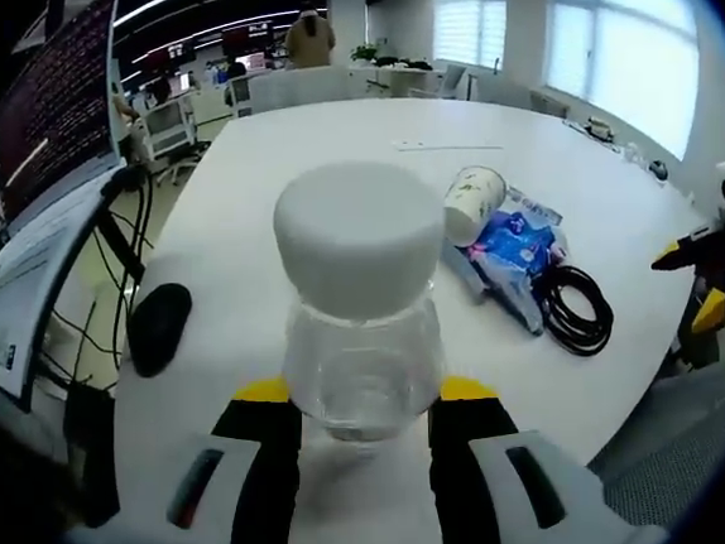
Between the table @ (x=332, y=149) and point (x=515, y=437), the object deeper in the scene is the table @ (x=332, y=149).
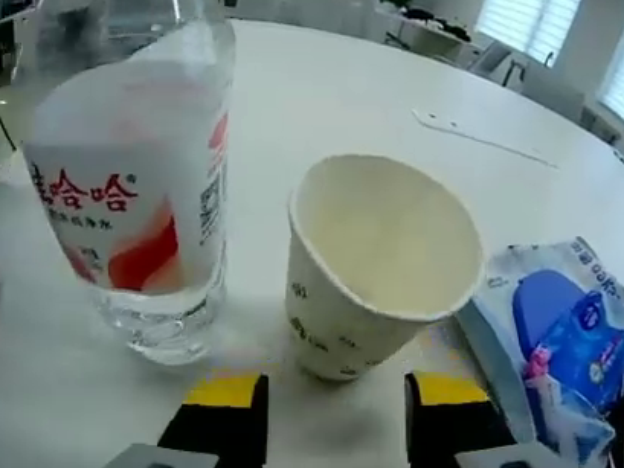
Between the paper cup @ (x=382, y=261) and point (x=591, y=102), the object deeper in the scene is point (x=591, y=102).
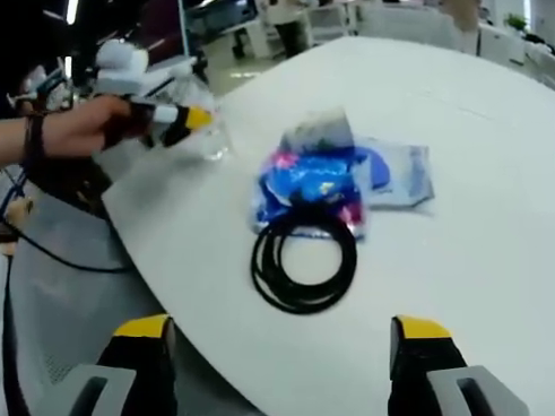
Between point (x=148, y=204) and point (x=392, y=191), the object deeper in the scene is point (x=148, y=204).
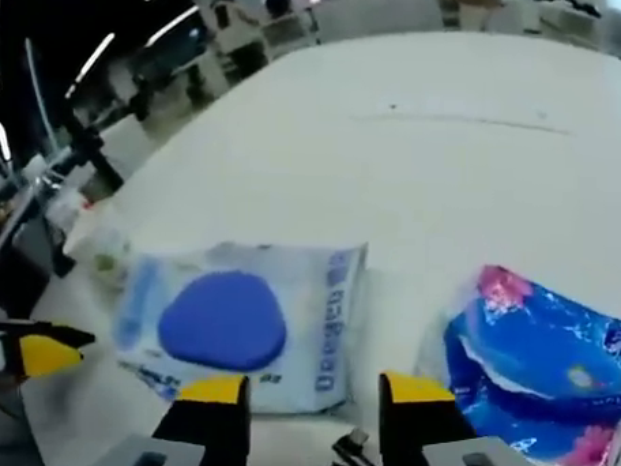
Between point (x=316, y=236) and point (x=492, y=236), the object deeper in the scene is point (x=316, y=236).
